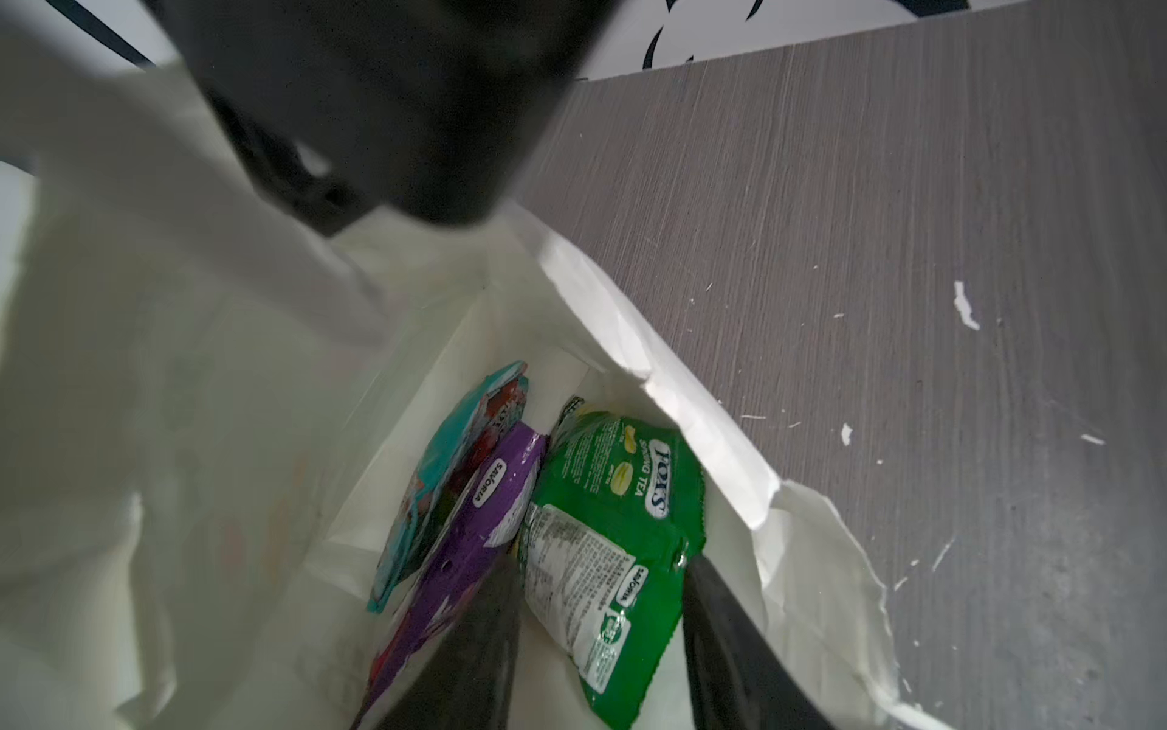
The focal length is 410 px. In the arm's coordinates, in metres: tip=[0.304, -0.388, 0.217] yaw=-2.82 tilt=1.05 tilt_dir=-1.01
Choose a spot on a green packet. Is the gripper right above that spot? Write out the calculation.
Green packet: pixel (613, 523)
Where the gripper would land: (721, 597)
Offset right in the picture ~ -0.039 m
Offset up in the picture ~ 0.032 m
Picture right, in the arm's axes = (cos(yaw), sin(yaw)) = (cos(-2.82), sin(-2.82)) = (-0.949, -0.316)
Picture up, in the arm's axes = (-sin(yaw), cos(yaw)) = (0.316, -0.949)
Move = offset right * picture right + offset up * picture up = -0.039 * (-0.949, -0.316) + 0.032 * (0.316, -0.949) = (0.047, -0.018) m
Target = tip + move = (0.304, -0.388) + (0.047, -0.018) = (0.351, -0.406) m
Length of the move = sqrt(0.047**2 + (-0.018)**2) = 0.050 m
Lined up (within 0.02 m)? 0.050 >= 0.02, so no
